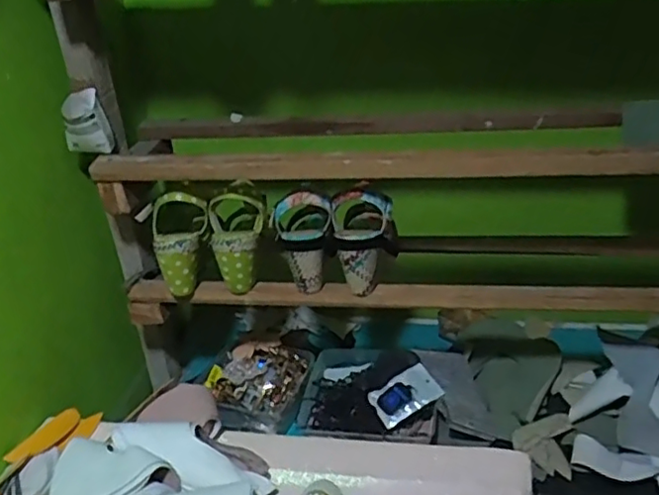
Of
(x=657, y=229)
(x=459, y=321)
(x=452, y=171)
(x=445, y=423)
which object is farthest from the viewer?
(x=459, y=321)

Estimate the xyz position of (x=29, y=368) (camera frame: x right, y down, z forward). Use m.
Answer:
(-0.382, 0.154, 0.795)

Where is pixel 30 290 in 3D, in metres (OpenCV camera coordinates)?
(-0.379, 0.054, 0.792)

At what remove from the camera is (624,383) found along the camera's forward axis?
89.0cm

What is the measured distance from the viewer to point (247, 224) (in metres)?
1.011

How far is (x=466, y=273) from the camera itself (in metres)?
1.019

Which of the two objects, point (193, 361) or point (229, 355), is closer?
point (229, 355)

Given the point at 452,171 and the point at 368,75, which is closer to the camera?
the point at 452,171

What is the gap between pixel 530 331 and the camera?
1.130 meters

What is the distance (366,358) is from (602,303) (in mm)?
375

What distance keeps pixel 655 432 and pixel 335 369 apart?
1.536ft

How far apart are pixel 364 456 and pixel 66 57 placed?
61.5 centimetres

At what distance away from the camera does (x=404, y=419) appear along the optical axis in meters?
0.896

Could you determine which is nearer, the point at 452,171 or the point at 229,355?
the point at 452,171

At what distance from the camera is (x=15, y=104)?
2.434ft

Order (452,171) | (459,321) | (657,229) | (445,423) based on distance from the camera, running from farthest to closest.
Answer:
(459,321), (657,229), (445,423), (452,171)

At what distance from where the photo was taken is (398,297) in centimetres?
85.9

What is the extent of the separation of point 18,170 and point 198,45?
17.21 inches

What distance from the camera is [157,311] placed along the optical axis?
0.912 meters

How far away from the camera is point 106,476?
669 mm

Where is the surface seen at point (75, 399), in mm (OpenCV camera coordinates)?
(-363, 217, 894)

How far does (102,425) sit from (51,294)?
188 millimetres

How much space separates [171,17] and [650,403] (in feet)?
3.121
